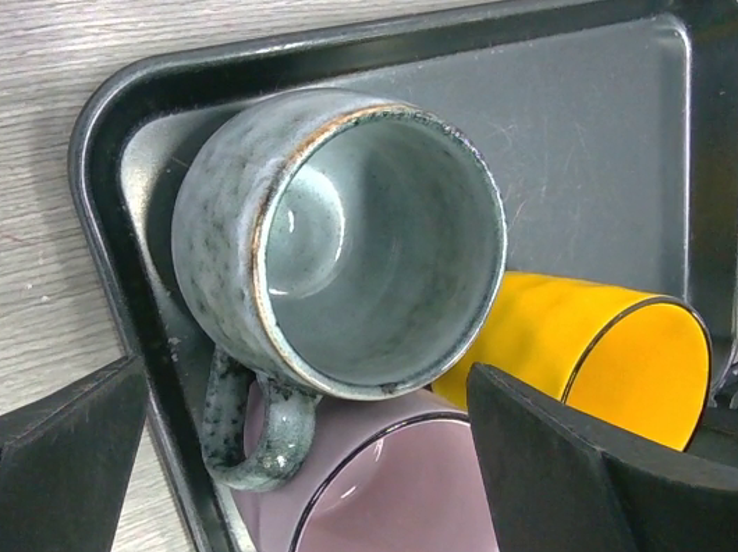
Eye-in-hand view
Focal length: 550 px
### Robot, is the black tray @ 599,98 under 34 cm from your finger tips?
yes

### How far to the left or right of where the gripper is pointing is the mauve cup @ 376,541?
2.8 cm right

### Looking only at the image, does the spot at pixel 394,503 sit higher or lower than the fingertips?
lower

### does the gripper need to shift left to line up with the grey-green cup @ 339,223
no

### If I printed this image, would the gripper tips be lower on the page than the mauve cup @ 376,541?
no

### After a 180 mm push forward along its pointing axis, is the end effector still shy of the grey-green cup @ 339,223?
no

